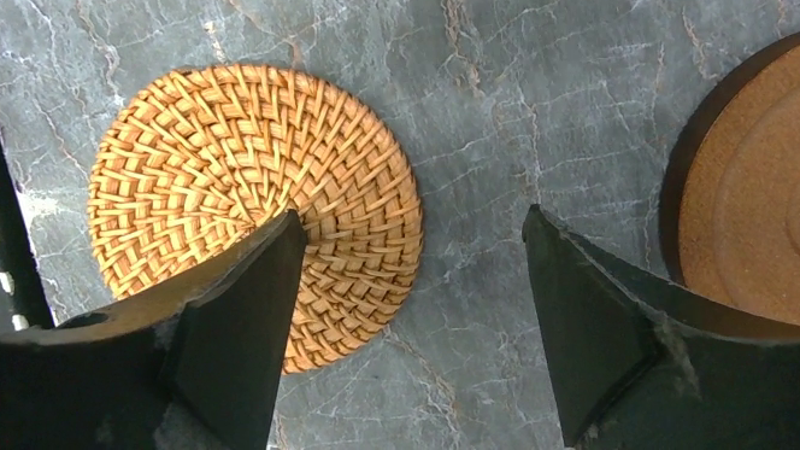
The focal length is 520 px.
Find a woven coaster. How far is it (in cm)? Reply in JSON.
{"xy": [225, 148], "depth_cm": 15.1}
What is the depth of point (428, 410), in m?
0.175
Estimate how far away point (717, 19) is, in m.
0.151
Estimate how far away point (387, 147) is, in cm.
15.2
